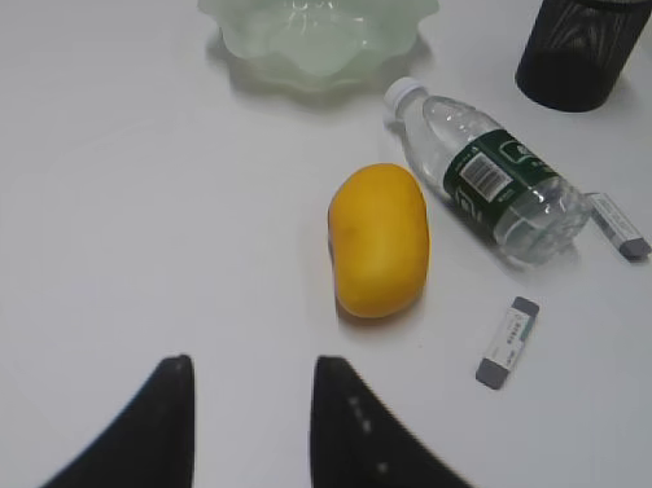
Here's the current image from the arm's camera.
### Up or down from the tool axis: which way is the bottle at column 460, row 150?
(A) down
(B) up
A

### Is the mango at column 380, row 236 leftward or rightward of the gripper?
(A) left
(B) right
B

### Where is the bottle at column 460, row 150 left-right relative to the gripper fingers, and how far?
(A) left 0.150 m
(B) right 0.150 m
B

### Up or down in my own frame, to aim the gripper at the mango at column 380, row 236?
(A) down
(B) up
A

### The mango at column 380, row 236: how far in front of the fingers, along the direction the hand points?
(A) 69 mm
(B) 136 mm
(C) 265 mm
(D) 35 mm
C

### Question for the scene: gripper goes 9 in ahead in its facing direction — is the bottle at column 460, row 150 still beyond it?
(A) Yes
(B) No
A

